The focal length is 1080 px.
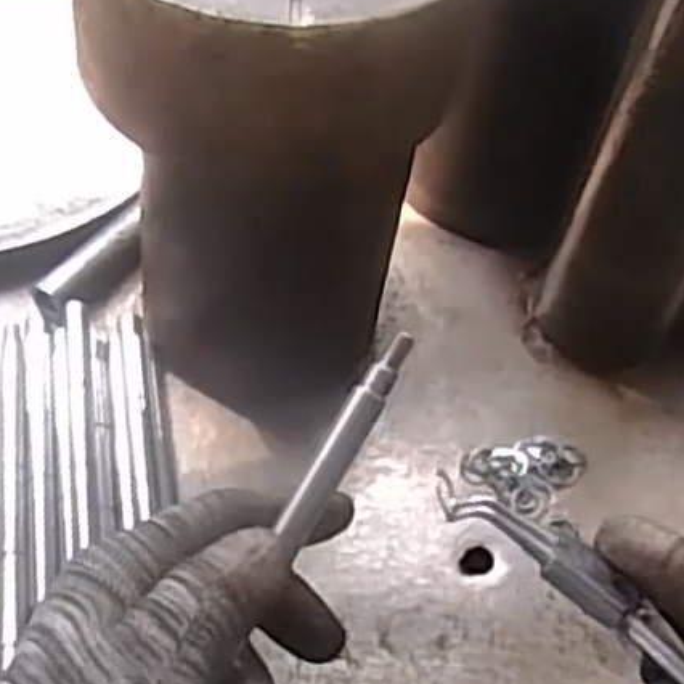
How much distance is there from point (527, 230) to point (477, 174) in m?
0.04

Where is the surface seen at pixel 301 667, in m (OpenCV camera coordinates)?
(-0.016, 0.124, 0.427)

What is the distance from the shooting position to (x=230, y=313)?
0.44 metres

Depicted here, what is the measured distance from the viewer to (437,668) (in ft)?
1.43

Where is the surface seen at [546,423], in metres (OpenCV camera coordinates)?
(0.093, 0.036, 0.508)

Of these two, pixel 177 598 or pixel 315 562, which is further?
pixel 315 562

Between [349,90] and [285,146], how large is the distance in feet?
0.09

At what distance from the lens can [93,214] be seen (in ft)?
1.73

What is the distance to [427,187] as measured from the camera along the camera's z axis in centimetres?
57.2

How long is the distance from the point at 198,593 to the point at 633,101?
0.863ft

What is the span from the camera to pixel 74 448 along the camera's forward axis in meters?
0.46

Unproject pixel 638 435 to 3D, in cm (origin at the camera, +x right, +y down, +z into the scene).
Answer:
(13.4, 4.2, 51.0)

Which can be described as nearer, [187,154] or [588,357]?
[187,154]

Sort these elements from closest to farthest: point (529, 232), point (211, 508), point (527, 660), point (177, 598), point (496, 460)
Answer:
point (177, 598) → point (211, 508) → point (527, 660) → point (496, 460) → point (529, 232)

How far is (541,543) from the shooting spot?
1.122 ft

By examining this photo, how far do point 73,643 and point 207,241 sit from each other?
169 millimetres

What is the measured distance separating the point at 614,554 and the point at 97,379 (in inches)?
9.45

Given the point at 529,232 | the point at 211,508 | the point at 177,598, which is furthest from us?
the point at 529,232

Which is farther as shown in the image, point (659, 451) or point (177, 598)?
point (659, 451)

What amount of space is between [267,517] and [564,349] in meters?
0.23

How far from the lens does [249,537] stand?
33.0cm

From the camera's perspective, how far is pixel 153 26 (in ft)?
1.08

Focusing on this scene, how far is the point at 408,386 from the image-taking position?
0.52 meters
